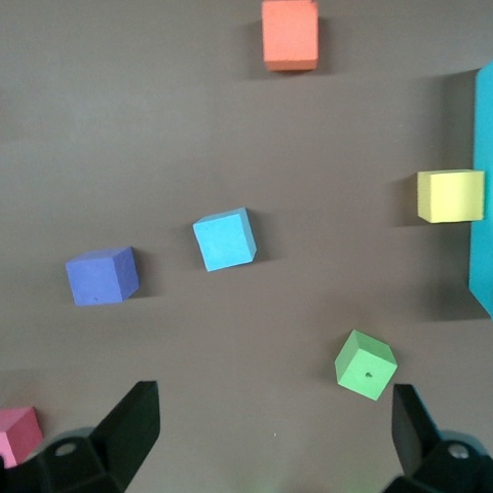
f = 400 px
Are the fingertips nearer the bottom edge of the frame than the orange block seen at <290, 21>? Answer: Yes
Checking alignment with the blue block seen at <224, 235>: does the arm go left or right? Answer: Left
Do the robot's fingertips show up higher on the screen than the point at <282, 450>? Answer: Yes
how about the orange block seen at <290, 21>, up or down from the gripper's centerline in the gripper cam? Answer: Up
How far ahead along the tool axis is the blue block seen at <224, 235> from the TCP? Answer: Approximately 13.1 inches
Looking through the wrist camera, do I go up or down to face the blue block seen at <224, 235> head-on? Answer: Up
